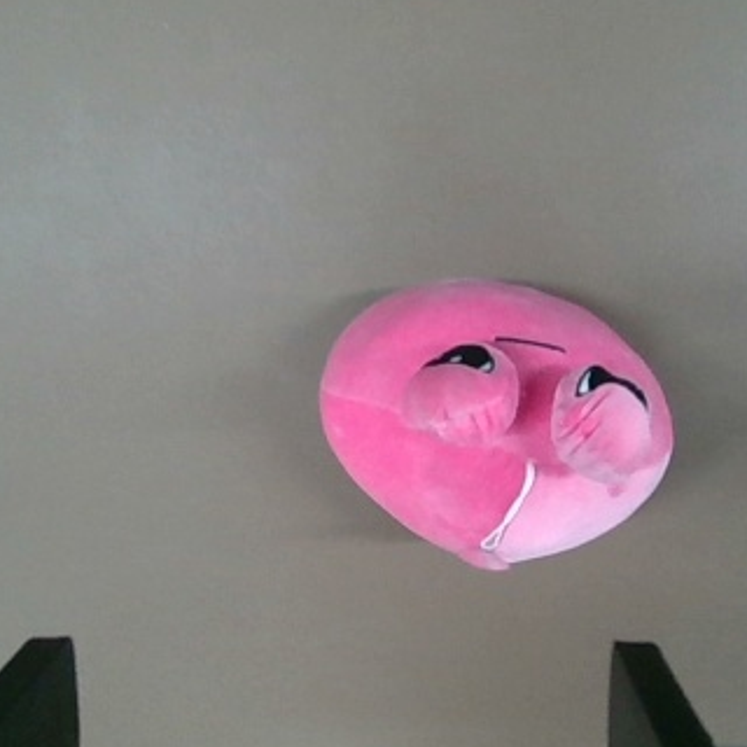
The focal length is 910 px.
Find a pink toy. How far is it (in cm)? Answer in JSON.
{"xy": [489, 412], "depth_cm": 38.1}
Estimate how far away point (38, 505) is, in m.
0.593
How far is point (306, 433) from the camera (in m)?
0.580
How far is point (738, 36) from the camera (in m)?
0.538
